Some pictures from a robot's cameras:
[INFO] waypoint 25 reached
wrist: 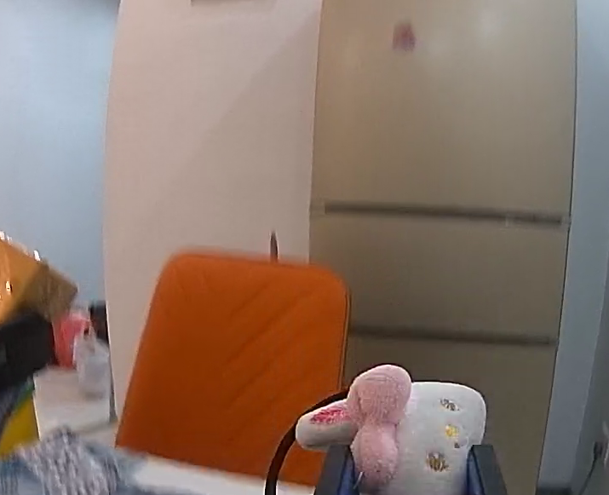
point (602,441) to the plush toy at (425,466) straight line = 144 cm.
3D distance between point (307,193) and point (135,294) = 72 cm.
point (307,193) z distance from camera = 159 cm.
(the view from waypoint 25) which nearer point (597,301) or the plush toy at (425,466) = The plush toy at (425,466).
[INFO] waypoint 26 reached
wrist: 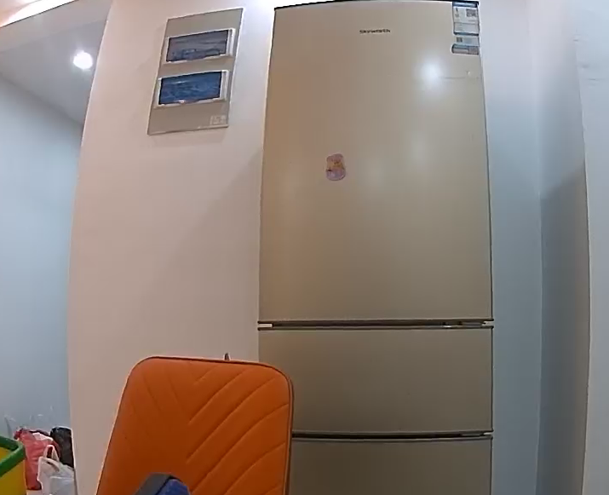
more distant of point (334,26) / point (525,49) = Point (525,49).
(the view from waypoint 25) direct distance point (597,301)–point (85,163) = 314 cm.
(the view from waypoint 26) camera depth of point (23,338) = 310 cm.
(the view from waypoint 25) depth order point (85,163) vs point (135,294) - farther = Point (85,163).
